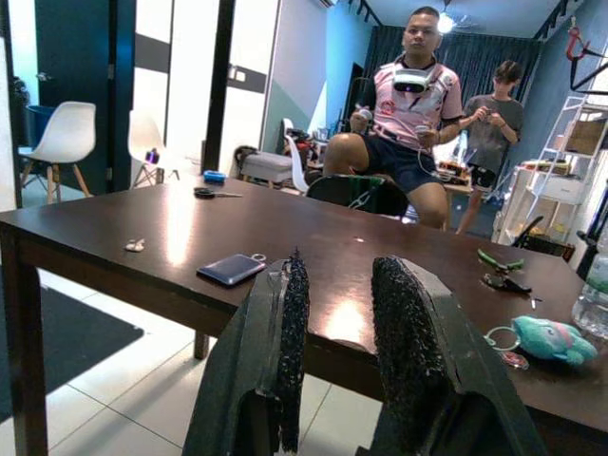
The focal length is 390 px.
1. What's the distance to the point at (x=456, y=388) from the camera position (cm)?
roughly 6.7 cm
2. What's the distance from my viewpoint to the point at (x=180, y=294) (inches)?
roughly 21.3 in
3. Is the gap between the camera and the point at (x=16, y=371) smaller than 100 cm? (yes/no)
yes
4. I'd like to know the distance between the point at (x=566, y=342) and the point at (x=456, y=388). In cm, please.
roughly 51.5 cm
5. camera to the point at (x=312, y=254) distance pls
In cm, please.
roughly 74.5 cm
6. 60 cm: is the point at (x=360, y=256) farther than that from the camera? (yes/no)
yes
